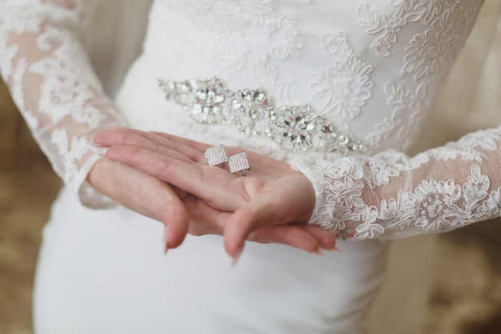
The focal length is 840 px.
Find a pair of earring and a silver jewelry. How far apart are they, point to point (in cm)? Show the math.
Pair of earring: at (225, 159), depth ≈ 60.0 cm
Silver jewelry: at (259, 116), depth ≈ 67.2 cm
Offset in the image plane ≈ 4.3 cm
Depth offset = 67.2 - 60.0 = 7.2 cm
Straight-line distance = √(offset in the image plane² + depth offset²) = √(4.3² + 7.2²) = 8.4 cm
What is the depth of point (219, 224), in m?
0.57
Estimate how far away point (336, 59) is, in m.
0.64
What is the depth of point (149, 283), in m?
0.70
